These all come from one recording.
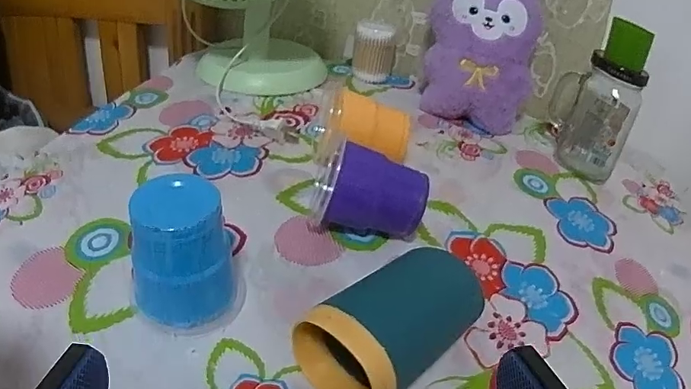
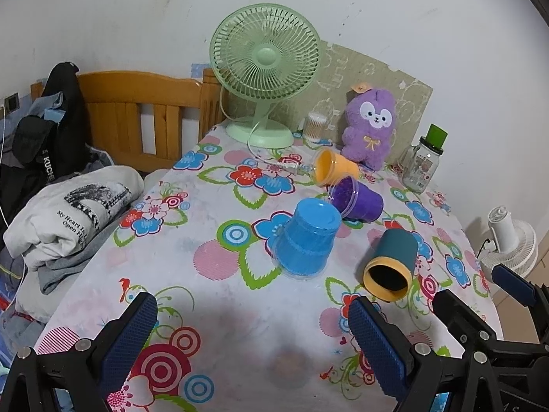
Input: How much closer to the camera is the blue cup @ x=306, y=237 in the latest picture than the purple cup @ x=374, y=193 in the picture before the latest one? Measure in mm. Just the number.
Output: 79
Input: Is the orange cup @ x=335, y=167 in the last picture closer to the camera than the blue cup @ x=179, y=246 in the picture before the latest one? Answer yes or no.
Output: No
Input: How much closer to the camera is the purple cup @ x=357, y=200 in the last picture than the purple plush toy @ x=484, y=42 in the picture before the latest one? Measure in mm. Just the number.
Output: 149
